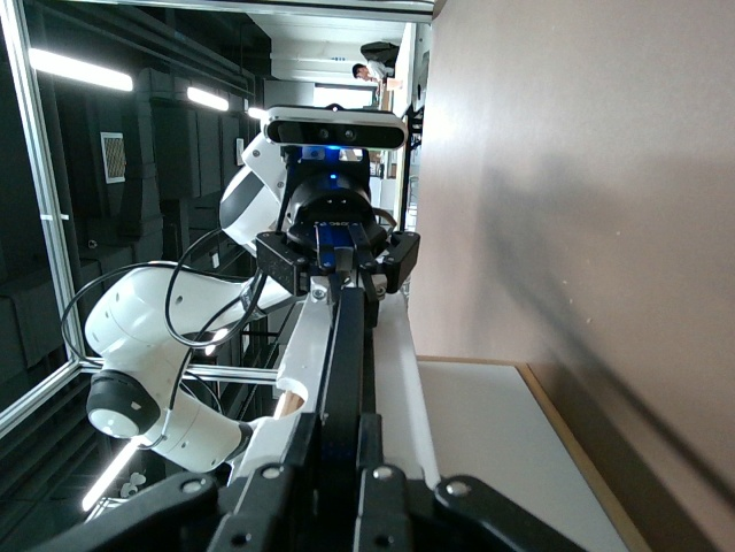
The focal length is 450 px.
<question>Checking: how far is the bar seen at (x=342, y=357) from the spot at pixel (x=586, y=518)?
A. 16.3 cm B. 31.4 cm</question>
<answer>A</answer>
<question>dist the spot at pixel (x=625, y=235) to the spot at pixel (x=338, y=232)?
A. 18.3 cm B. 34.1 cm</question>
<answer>A</answer>
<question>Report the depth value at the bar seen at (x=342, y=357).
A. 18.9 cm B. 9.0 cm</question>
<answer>A</answer>
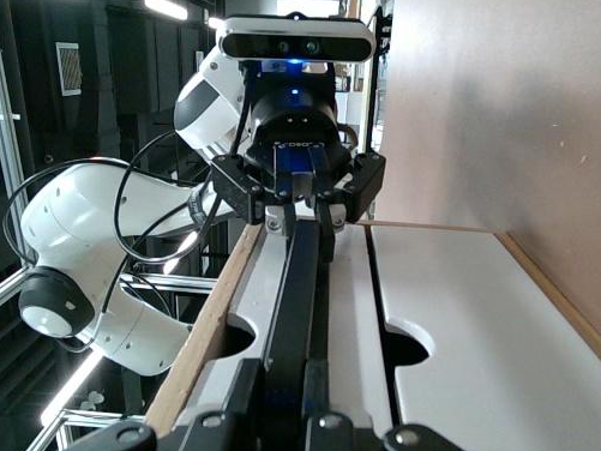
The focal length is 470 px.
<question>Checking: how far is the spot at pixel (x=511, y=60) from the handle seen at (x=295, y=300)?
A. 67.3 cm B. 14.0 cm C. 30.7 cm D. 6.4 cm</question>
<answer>C</answer>
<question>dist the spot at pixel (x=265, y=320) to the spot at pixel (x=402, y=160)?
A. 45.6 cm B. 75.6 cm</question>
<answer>B</answer>
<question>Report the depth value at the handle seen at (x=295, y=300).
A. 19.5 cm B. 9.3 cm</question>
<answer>A</answer>
